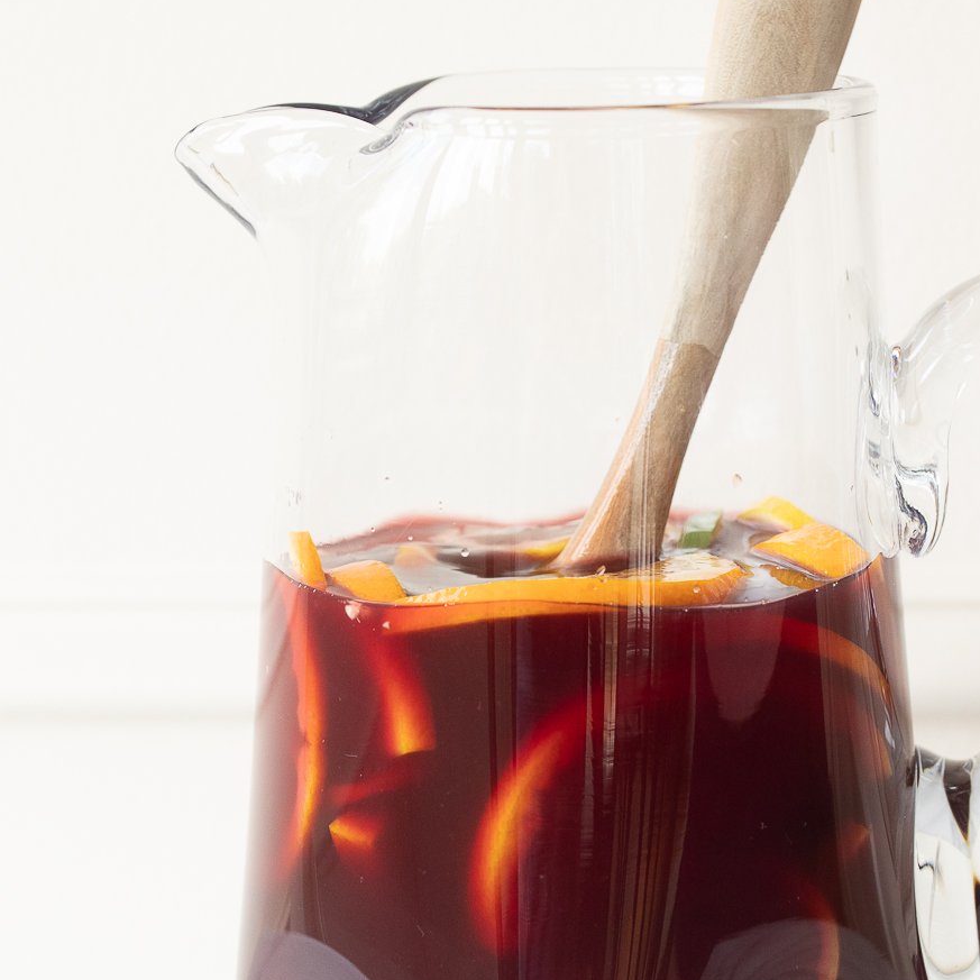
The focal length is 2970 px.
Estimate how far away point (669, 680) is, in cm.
50.7
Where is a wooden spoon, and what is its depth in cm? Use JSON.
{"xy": [742, 142], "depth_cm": 51.1}
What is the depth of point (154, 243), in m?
0.707
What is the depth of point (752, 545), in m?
0.534
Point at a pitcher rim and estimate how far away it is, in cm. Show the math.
Position in the image: (588, 106)
Edges: (273, 106), (873, 93)
Size in the image = √((873 − 273)² + (106 − 93)²) = 600 px
Physical size ≈ 10.8 cm
Depth = focal length × physical size ÷ size in the image = 2970 × 10.8 ÷ 600 = 53.5 cm
